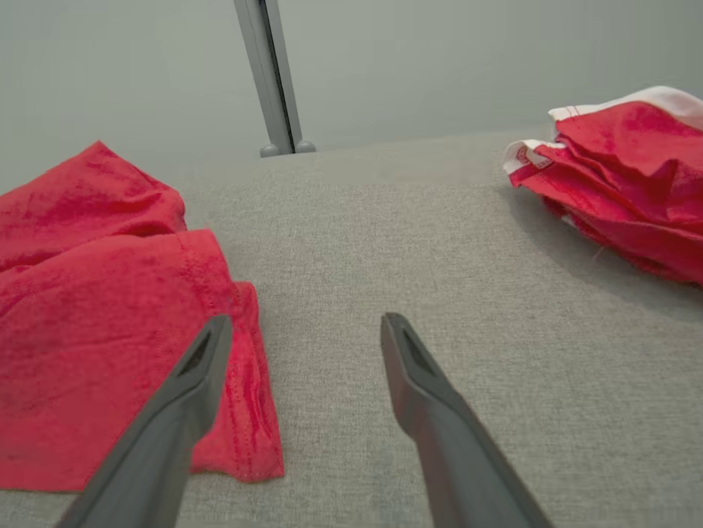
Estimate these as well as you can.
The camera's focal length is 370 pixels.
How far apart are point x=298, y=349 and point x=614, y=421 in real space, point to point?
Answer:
5.4 inches
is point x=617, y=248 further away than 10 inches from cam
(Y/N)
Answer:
N
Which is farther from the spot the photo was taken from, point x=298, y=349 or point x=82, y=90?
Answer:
point x=82, y=90
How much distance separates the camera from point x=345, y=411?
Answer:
6.3 inches
